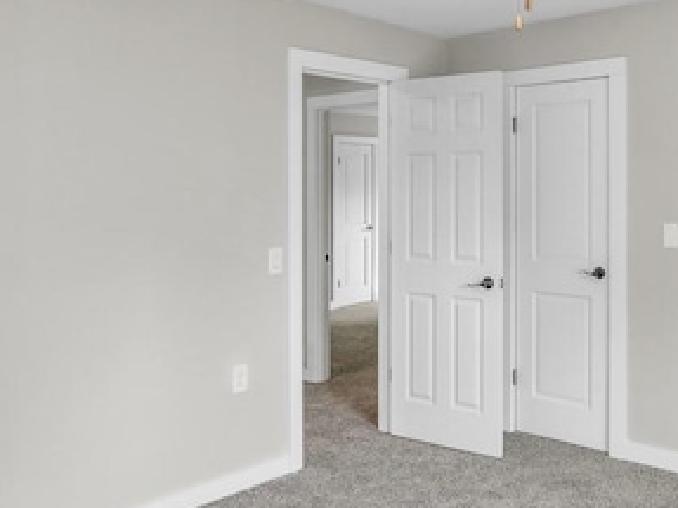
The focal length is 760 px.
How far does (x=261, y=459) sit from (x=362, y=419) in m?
1.13

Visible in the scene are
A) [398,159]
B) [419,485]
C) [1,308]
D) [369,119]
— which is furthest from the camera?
[369,119]

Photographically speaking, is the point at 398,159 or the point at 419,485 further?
the point at 398,159

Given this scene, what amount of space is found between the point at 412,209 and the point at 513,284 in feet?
2.36

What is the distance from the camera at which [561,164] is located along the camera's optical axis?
13.1ft

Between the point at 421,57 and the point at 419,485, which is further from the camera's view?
the point at 421,57

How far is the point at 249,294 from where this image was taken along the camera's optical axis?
142 inches

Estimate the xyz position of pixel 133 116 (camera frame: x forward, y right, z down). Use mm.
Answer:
(3199, -805, -540)

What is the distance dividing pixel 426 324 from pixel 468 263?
1.47 feet

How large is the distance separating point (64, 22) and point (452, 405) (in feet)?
8.35

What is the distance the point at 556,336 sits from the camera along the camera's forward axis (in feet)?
13.3

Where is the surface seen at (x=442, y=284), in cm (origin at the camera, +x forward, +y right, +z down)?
(410, 58, 17)

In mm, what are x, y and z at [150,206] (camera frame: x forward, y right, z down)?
(3250, -760, -185)

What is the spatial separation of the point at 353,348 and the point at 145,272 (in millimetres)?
3870

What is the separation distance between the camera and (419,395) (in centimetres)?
420

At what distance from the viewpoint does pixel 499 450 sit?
12.6ft

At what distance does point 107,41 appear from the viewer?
3.13 m

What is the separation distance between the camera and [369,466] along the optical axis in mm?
3789

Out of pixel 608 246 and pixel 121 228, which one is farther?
pixel 608 246

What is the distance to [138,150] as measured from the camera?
321cm

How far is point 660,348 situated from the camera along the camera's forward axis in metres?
3.60

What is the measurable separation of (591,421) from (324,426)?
1.57 m

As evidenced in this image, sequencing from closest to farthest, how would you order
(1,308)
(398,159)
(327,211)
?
(1,308) → (398,159) → (327,211)
